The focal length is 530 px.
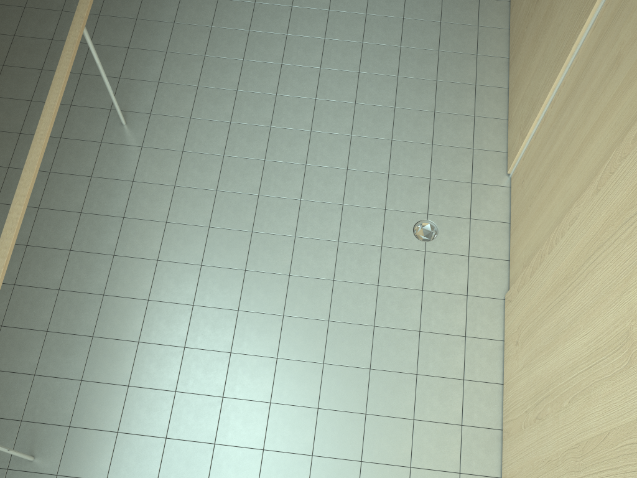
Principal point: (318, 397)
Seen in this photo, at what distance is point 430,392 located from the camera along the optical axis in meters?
3.60

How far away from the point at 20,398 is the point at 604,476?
3468mm

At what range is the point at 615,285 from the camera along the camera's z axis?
2288mm

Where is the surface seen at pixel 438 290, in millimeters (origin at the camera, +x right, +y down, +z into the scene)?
(869, -767, 3816)

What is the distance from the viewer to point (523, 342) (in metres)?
3.32

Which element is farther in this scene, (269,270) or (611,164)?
(269,270)

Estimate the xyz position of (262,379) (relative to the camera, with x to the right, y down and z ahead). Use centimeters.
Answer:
(-38, -12, 360)

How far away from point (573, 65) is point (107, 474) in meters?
3.78

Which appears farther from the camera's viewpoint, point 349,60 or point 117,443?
point 349,60

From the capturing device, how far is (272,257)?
387 cm

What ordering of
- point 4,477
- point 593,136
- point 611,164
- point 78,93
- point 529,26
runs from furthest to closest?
point 78,93 → point 529,26 → point 4,477 → point 593,136 → point 611,164

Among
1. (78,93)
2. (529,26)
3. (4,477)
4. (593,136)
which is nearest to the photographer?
(593,136)

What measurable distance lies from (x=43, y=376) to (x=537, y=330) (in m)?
3.20

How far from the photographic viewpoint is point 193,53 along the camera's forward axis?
441 cm

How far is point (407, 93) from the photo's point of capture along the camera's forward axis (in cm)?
432

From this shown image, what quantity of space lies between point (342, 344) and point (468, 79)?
2.59m

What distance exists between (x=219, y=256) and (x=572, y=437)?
2654 mm

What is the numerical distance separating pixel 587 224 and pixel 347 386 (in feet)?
5.55

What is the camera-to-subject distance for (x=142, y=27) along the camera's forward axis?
448 cm

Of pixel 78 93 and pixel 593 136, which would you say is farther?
pixel 78 93

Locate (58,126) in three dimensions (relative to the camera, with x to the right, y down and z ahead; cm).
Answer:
(-206, -214, 417)

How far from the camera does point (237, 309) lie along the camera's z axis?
375 centimetres

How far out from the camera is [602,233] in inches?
96.9
